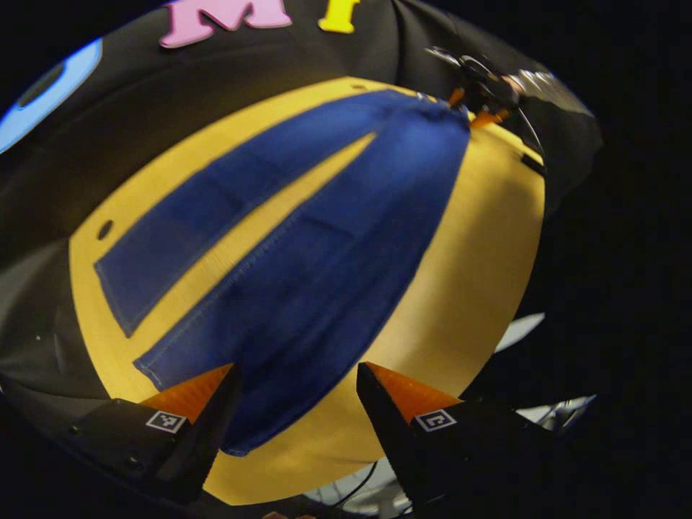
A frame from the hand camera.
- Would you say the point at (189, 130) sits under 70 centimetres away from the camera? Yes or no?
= yes
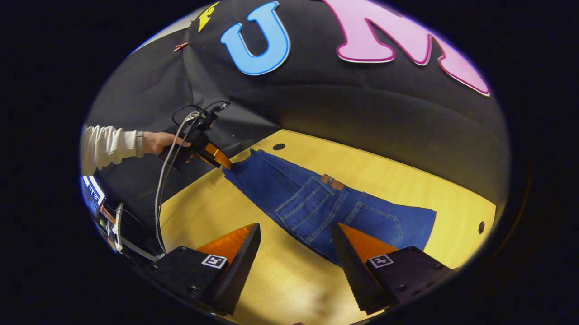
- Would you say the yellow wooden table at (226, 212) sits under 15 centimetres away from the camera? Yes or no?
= no
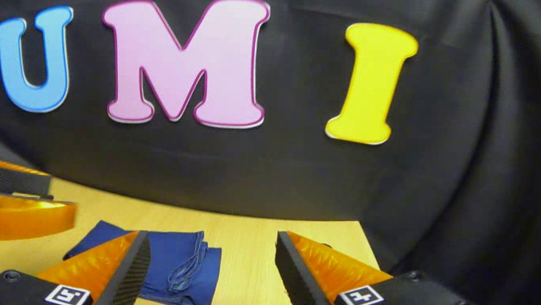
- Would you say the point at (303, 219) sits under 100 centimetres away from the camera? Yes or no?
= yes
